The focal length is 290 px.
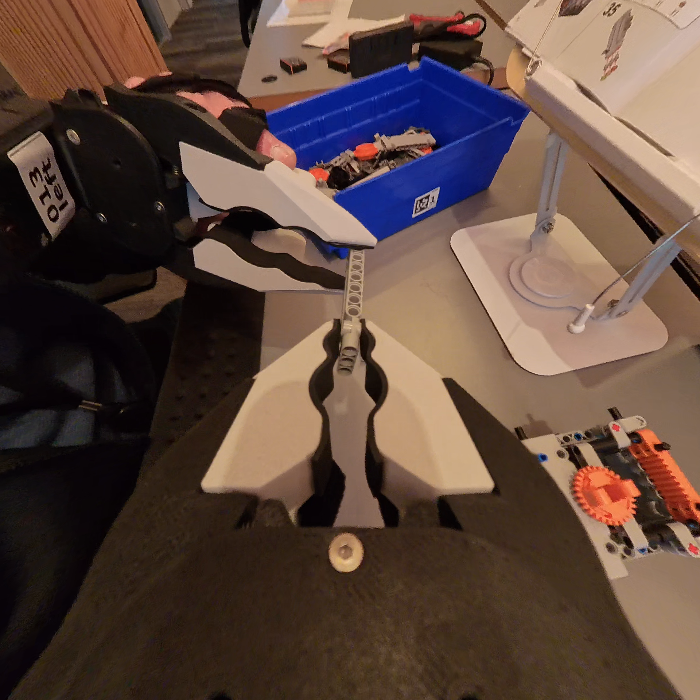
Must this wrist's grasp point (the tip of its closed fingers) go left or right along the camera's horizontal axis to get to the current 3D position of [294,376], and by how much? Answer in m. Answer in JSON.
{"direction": "left", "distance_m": 0.019}

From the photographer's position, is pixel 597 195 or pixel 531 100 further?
pixel 597 195

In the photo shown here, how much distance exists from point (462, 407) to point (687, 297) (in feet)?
1.430

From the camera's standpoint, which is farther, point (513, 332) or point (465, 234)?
point (465, 234)

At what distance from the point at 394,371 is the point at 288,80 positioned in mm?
768

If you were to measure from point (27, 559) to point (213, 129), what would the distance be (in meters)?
0.294

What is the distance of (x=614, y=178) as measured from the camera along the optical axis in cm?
20.8

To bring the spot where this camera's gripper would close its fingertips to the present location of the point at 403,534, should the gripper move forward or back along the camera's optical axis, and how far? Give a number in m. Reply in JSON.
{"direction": "back", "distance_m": 0.101}

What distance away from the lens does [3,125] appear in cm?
12.3

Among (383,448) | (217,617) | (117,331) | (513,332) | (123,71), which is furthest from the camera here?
(123,71)

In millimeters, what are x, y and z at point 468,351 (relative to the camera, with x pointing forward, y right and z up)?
(321, 129, -1)

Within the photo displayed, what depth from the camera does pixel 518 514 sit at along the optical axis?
0.193ft

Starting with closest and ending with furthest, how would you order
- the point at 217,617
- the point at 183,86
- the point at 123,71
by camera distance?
the point at 217,617 → the point at 183,86 → the point at 123,71

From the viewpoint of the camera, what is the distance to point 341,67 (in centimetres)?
60.0

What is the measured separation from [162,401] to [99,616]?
0.951ft

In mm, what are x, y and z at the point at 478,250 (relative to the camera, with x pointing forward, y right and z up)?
(385, 169, 131)

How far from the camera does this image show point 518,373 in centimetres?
30.5

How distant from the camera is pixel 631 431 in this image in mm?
184

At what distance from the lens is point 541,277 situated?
13.70 inches

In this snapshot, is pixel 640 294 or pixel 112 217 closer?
pixel 112 217

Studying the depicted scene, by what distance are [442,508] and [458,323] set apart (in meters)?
0.303

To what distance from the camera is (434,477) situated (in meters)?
0.066

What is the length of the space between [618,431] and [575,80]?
25.7 centimetres

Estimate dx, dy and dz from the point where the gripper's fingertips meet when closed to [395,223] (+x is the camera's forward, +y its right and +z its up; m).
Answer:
(0.242, 0.060, 0.156)

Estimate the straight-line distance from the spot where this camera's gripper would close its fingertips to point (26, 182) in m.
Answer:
0.152

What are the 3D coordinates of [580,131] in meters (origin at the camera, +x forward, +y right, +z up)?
(0.216, 0.169, 0.161)

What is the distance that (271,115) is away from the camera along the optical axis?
0.398m
